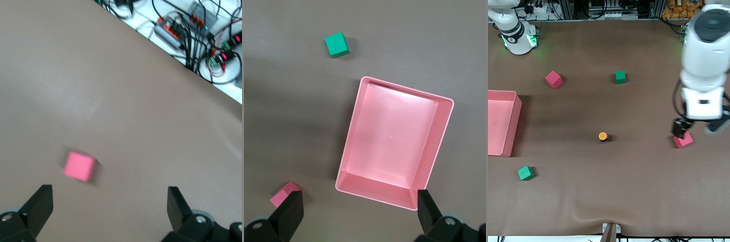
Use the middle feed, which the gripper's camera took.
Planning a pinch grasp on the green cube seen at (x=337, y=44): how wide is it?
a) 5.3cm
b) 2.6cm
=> a
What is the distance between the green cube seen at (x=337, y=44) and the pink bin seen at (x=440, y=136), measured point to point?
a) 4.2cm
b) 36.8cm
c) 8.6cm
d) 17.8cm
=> b
